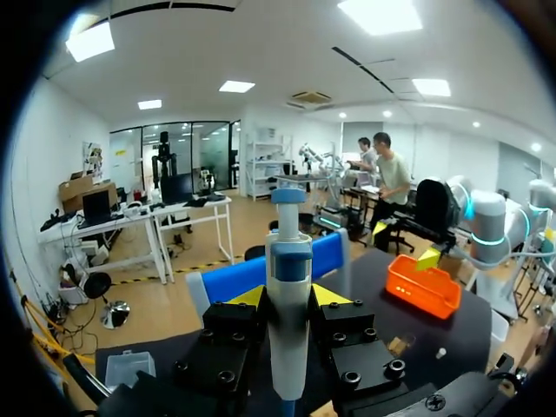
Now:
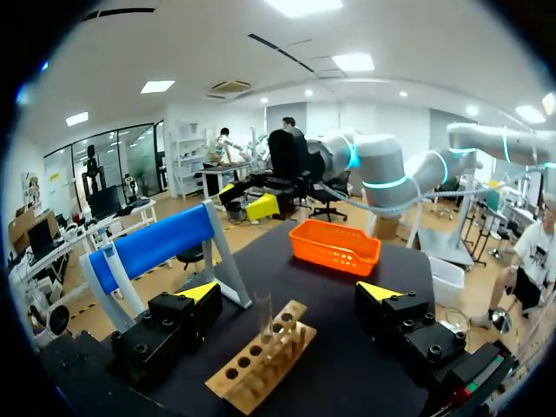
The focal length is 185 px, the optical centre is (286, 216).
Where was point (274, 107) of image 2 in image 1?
[351, 123]
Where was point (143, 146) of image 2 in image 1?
[217, 141]
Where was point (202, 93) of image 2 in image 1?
[282, 100]
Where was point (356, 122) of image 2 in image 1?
[431, 149]
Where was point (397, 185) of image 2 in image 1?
[498, 244]
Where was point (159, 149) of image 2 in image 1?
[233, 148]
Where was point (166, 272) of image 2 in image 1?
hidden
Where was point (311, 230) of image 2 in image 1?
[404, 267]
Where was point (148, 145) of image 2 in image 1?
[223, 142]
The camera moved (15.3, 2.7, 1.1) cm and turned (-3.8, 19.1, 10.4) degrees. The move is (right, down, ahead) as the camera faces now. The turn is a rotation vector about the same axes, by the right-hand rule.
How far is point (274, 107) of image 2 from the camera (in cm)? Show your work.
In image 1: (351, 123)
Lens distortion: too large to triangulate
Estimated depth ≈ 561.2 cm
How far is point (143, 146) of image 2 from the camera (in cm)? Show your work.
In image 1: (217, 141)
Lens distortion: too large to triangulate
Estimated depth ≈ 402.8 cm
